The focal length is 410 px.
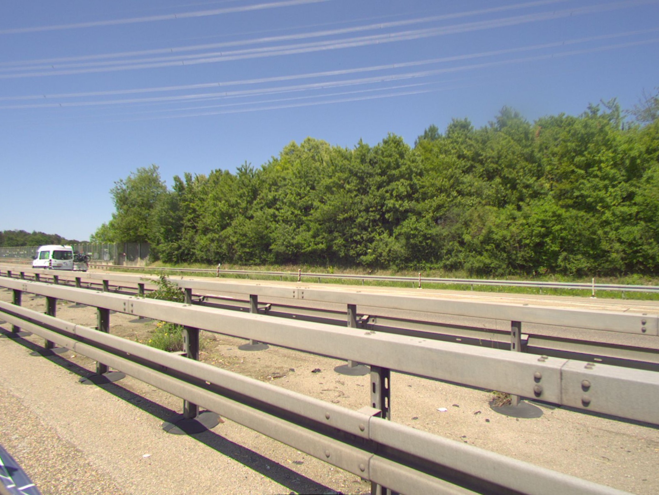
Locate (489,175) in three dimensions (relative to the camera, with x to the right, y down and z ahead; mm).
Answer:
(14531, -6388, 37696)

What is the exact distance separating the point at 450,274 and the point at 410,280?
459 cm

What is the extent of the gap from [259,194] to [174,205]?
37.8 ft

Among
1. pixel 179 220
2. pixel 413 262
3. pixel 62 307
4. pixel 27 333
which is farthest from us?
pixel 179 220

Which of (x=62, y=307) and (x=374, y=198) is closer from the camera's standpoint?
(x=62, y=307)

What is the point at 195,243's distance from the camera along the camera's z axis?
48186 millimetres

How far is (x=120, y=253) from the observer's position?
5981cm

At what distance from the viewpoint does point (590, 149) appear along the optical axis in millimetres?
28216

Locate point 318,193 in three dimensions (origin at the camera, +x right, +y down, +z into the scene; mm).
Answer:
(-1104, -5029, 39093)

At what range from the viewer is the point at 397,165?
119 feet

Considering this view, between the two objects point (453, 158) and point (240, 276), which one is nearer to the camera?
point (453, 158)

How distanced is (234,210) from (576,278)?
33.0 m

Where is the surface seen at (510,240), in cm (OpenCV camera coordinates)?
(1295, -46, 2978)

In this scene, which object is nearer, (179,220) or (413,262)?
(413,262)

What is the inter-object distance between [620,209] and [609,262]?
133 inches

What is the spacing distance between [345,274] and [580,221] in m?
18.2

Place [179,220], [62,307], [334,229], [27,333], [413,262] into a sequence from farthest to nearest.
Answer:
1. [179,220]
2. [334,229]
3. [413,262]
4. [62,307]
5. [27,333]

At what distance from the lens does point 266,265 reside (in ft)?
140

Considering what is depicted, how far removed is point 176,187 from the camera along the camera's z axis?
4998cm

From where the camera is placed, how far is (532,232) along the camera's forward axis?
29091 mm

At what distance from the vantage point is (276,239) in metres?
41.6

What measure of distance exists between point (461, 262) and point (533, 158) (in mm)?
9623

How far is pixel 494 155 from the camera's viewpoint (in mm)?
36264
